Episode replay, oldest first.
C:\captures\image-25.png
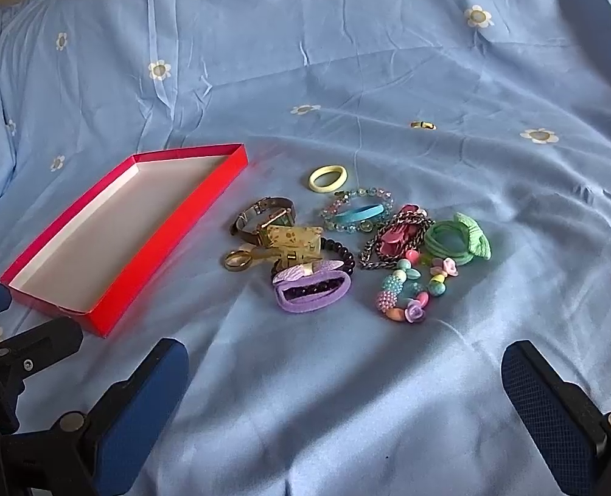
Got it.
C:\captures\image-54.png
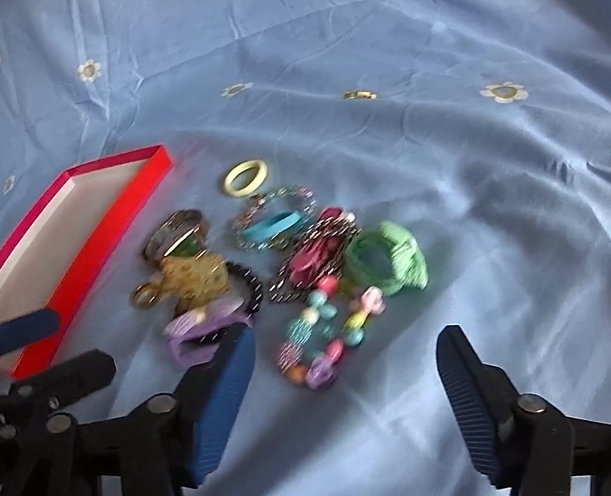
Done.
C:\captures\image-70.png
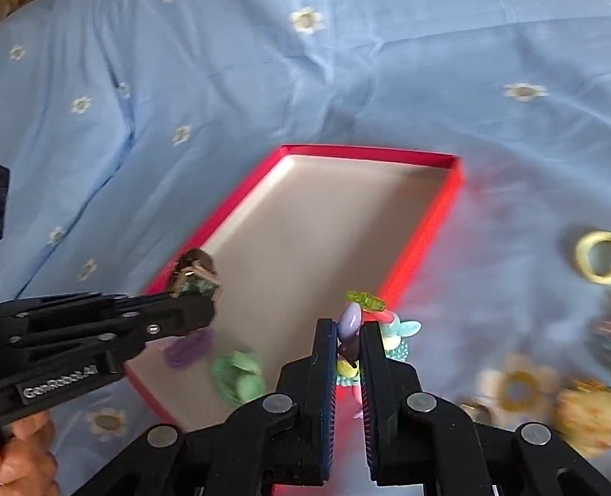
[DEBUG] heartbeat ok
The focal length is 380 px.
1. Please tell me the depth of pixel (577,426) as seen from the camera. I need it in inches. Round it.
5
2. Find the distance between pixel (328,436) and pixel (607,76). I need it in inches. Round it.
17
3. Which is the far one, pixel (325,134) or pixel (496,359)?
pixel (325,134)
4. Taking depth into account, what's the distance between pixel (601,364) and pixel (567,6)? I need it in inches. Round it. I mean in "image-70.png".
16
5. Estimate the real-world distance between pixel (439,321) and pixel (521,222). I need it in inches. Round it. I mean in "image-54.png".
3
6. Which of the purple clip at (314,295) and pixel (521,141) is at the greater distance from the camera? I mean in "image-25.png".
pixel (521,141)
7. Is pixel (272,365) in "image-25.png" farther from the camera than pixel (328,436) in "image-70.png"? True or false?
True.
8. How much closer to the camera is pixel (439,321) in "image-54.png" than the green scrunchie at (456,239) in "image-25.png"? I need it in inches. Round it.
4
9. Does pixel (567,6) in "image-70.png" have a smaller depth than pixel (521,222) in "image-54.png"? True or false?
False.
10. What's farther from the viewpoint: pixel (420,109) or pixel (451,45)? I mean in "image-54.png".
pixel (451,45)
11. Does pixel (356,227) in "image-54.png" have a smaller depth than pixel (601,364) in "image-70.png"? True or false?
False.
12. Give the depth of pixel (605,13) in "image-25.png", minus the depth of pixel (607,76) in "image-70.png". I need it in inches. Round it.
4
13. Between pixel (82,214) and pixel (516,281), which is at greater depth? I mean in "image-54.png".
pixel (82,214)
